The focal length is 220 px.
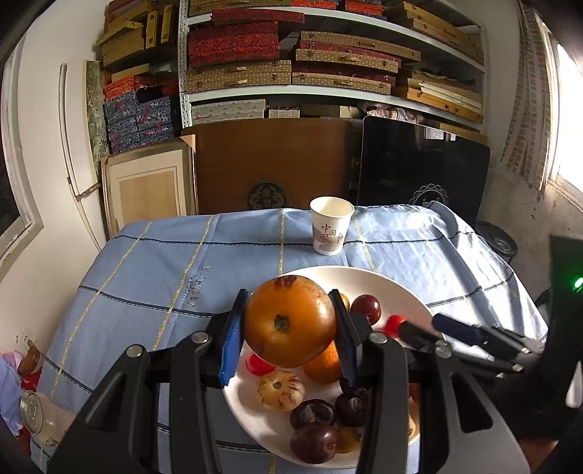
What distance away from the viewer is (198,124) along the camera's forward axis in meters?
1.015

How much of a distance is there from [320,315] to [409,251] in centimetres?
37.6

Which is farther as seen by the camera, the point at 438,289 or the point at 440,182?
the point at 440,182

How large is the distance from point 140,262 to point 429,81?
5.207 ft

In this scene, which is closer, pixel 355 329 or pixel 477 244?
pixel 355 329

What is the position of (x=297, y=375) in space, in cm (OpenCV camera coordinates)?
(1.0, 13.8, 20.1)

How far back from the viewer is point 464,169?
40.52 inches

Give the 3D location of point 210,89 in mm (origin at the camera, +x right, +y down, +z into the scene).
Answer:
(-390, -755, 886)

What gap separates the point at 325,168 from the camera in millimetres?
1140

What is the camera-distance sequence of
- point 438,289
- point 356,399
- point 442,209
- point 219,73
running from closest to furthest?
point 356,399, point 438,289, point 442,209, point 219,73

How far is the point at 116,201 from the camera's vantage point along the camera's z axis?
1.031 m

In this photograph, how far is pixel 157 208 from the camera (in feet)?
3.552

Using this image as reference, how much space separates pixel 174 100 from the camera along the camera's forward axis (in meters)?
0.953

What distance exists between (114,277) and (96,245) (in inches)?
45.30

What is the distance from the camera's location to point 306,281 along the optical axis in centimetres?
10.2

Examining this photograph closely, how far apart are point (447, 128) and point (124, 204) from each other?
6.424ft

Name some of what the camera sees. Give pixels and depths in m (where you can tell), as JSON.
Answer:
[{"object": "paper cup", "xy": [331, 225], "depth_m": 0.348}, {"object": "blue checked tablecloth", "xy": [164, 277], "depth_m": 0.335}, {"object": "white plate", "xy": [401, 288], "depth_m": 0.275}, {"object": "can", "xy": [33, 407]}, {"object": "large orange-brown fruit", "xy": [289, 326], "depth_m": 0.089}]

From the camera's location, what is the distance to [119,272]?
328 mm
